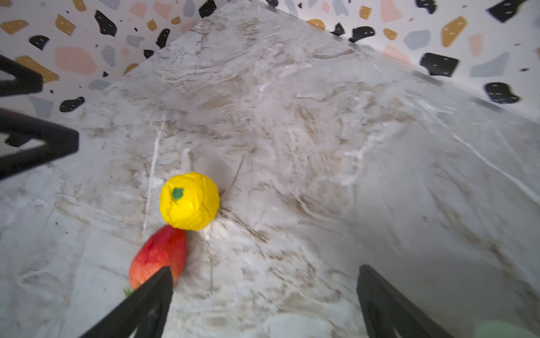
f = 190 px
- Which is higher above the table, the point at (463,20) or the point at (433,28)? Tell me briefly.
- Of the point at (463,20) and the point at (433,28), the point at (463,20) is higher.
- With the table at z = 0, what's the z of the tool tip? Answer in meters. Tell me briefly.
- The fingertips are 0.15 m off the table.
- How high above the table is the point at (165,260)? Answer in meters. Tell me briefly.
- Measured up from the table, the point at (165,260) is at 0.04 m.
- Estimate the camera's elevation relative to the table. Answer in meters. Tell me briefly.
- The camera is 0.26 m above the table.
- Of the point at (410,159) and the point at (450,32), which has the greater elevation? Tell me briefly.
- Of the point at (410,159) and the point at (450,32), the point at (450,32) is higher.
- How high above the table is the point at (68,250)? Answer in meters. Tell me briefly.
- Measured up from the table, the point at (68,250) is at 0.00 m.
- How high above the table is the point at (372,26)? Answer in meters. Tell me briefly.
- Measured up from the table, the point at (372,26) is at 0.02 m.
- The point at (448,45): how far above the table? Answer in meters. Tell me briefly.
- Measured up from the table, the point at (448,45) is at 0.03 m.
